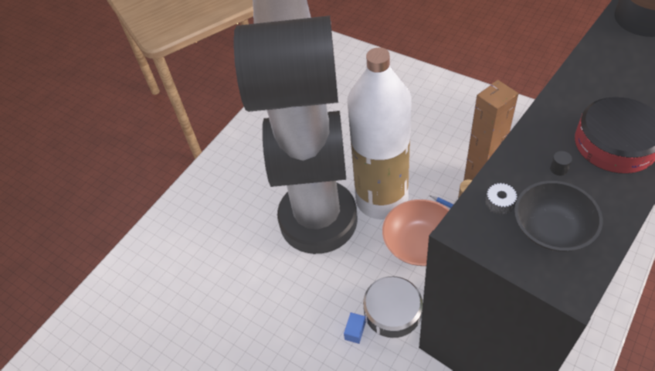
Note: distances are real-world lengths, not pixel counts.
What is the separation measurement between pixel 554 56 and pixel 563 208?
160.5 centimetres

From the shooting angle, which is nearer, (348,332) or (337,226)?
(348,332)

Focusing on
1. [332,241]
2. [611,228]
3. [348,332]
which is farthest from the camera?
[332,241]

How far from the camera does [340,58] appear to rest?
122.6cm

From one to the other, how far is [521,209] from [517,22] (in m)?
1.754

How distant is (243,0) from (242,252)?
0.900 m

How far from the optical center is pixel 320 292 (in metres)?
0.915

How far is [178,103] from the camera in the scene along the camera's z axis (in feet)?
5.553

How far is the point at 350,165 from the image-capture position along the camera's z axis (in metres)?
1.057

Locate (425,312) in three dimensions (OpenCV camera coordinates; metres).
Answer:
(0.122, 0.158, 0.750)

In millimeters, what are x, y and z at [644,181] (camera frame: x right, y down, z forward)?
(331, -4, 626)

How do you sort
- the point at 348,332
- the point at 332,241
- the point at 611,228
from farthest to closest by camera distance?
the point at 332,241, the point at 348,332, the point at 611,228

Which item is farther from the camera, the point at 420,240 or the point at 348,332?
the point at 420,240

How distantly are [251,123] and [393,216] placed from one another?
351mm

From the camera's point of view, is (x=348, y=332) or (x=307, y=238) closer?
(x=348, y=332)

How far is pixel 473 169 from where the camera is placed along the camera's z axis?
96.4cm

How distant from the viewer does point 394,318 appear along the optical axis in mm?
842

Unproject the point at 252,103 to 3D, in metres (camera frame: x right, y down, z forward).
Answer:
(-0.084, -0.091, 0.673)

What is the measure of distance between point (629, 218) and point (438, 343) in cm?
30.2

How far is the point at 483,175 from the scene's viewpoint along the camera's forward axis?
2.127 feet

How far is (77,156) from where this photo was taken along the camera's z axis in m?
1.965

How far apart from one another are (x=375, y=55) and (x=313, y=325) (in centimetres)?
39.9

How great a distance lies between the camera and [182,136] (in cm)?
197.7
